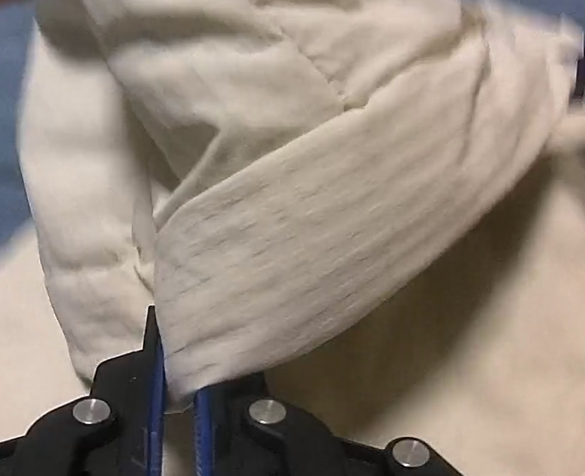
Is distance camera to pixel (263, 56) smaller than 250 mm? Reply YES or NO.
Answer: YES
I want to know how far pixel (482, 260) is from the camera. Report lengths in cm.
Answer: 21.0 cm
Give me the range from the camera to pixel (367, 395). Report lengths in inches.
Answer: 7.0 in
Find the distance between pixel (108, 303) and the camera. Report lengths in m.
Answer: 0.135 m
